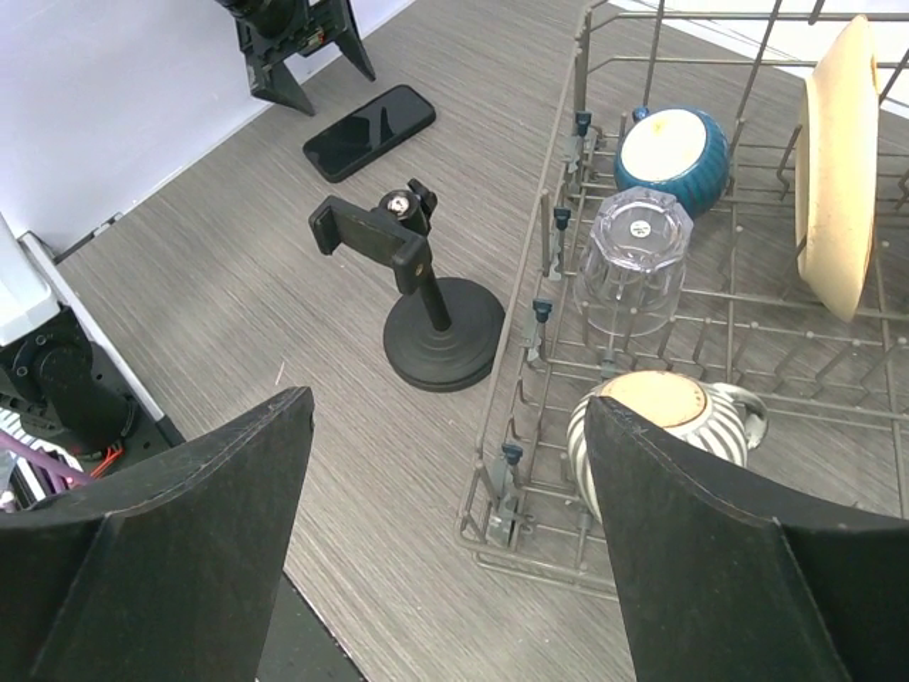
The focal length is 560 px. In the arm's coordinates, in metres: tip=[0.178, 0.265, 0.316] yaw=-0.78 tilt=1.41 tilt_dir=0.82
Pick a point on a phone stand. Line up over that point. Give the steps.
Phone stand: pixel (441, 337)
Going straight down, the gripper lands at: (514, 557)
Error right in the picture ~ -0.056 m
Error up in the picture ~ 0.186 m
Picture right, in the arm's axes = (cos(yaw), sin(yaw)) = (cos(-0.78), sin(-0.78)) = (0.711, -0.703)
Picture up, in the arm's axes = (-sin(yaw), cos(yaw)) = (0.703, 0.711)
Move = error right * picture right + error up * picture up = -0.056 * (0.711, -0.703) + 0.186 * (0.703, 0.711) = (0.091, 0.172) m
Goal = tip + move = (0.178, 0.265) + (0.091, 0.172) = (0.269, 0.437) m
Distance to move = sqrt(0.091**2 + 0.172**2) = 0.195 m
Lined up before the move (within 0.02 m)? 0.195 >= 0.02, so no
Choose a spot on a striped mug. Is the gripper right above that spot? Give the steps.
Striped mug: pixel (699, 412)
Going straight down, the gripper lands at: (514, 557)
Error right in the picture ~ 0.110 m
Error up in the picture ~ 0.058 m
Picture right, in the arm's axes = (cos(yaw), sin(yaw)) = (cos(-0.78), sin(-0.78)) = (0.711, -0.703)
Picture up, in the arm's axes = (-sin(yaw), cos(yaw)) = (0.703, 0.711)
Move = error right * picture right + error up * picture up = 0.110 * (0.711, -0.703) + 0.058 * (0.703, 0.711) = (0.119, -0.036) m
Goal = tip + move = (0.178, 0.265) + (0.119, -0.036) = (0.297, 0.229) m
Distance to move = sqrt(0.119**2 + (-0.036)**2) = 0.124 m
Lined up (within 0.02 m)? 0.124 >= 0.02, so no
